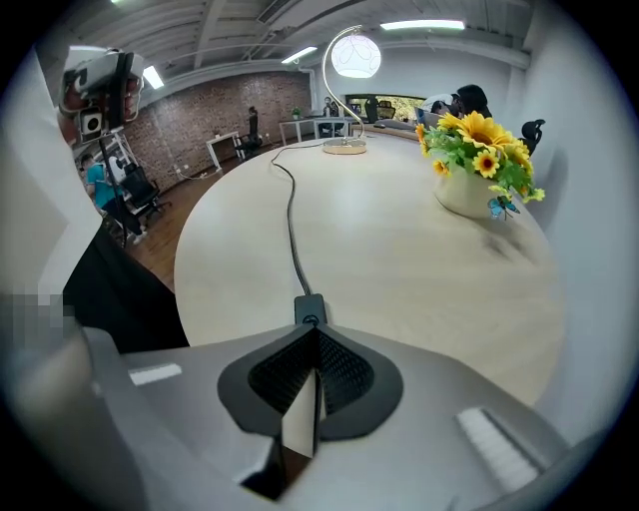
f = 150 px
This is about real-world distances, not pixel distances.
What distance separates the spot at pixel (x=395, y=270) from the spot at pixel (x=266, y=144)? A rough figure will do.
5.1 m
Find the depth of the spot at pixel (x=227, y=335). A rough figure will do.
0.1 m
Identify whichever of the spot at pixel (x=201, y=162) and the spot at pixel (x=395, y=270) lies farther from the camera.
The spot at pixel (x=201, y=162)
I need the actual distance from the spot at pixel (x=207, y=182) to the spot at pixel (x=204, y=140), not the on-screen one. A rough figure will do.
1.4 m
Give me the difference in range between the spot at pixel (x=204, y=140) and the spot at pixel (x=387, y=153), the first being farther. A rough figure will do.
2.3 m
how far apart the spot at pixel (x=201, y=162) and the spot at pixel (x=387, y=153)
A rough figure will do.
4.6 m
